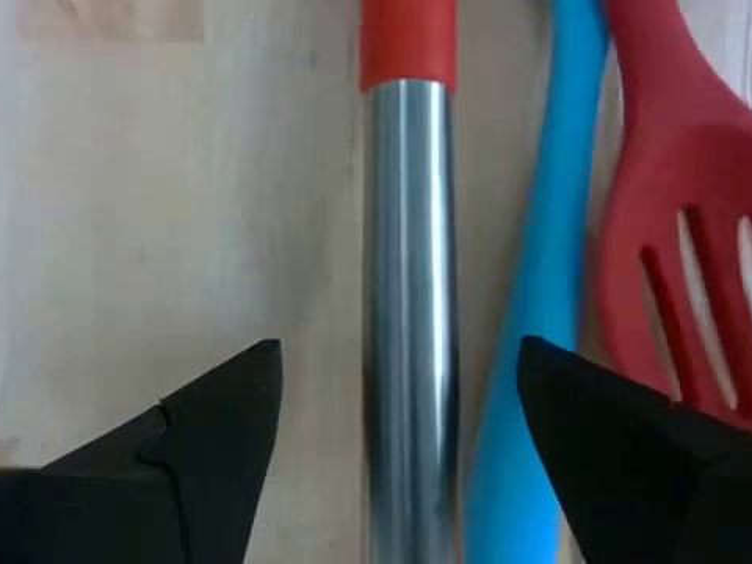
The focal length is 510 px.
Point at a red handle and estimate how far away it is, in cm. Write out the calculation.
Location: (409, 25)
Opposite edges: (361, 46), (455, 46)
Size in the image = 455 - 361 = 94 px
Physical size ≈ 1.9 cm
Depth = focal length · physical size / size in the image = 510 · 1.9 / 94 = 10.3 cm
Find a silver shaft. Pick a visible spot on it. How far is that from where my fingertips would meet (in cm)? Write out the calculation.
Where the fingertips would meet: at (414, 368), depth ≈ 10.9 cm
Silver shaft: at (409, 331), depth ≈ 9.2 cm
Ahead = object depth - fingertip depth = 9.2 - 10.9 = -1.7 cm
Right of the fingertips ≈ -0.2 cm
Down from the fingertips ≈ -1.0 cm
Total distance = √(ahead² + right² + down²) = √((-1.7)² + (-0.2)² + (-1.0)²) = 2.0 cm
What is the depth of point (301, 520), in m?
0.117
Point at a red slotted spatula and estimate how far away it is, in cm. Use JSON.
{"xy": [713, 169], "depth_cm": 10.2}
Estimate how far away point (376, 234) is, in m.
0.096
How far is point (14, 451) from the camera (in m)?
0.112
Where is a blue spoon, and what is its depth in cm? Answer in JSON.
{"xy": [511, 509], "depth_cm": 10.6}
